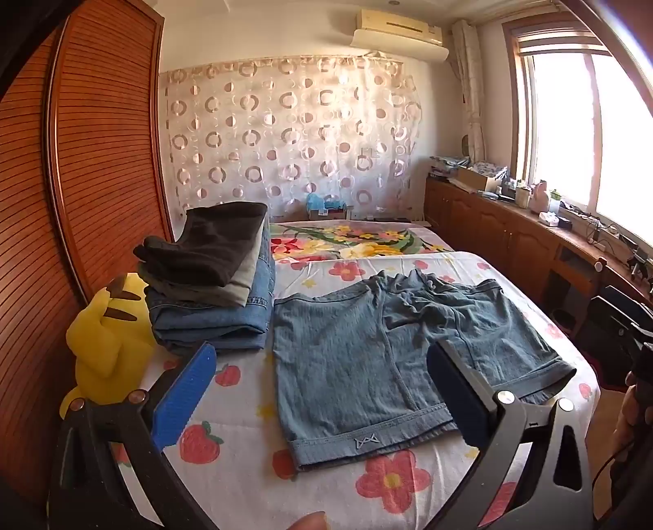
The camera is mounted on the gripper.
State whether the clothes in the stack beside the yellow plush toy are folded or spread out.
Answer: Folded
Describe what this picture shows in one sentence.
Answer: A gripper's black jaws reach over a flower-and-strawberry patterned bed holding a flat denim garment and a stack of clothes, in a room with wooden furniture and a bright window.
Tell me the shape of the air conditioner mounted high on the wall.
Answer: It is a long, rectangular box.
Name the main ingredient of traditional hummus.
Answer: Chickpeas
I'm trying to figure out if the bed at (229, 469) or pixel (276, 326) is closer to the camera. Which?
Answer: The bed at (229, 469).
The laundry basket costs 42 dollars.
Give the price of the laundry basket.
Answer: 42 dollars
